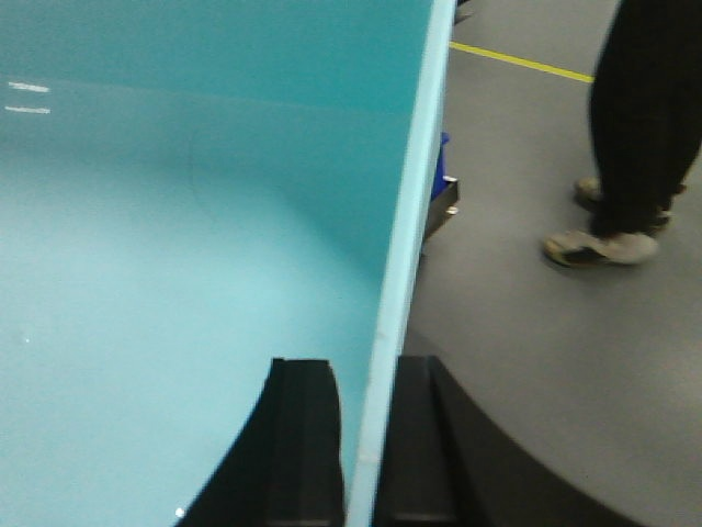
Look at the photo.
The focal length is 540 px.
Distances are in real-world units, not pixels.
[request] What's the length of the vector from the spot at pixel (539, 116) to the spot at pixel (418, 111)?
[reply] Roughly 2.25 m.
[request] Where along the depth axis is the spot at pixel (520, 237), counting from the camera?
[reply] Roughly 1.66 m.
[request] distance camera the spot at pixel (418, 111)
[reply] Roughly 0.13 m.
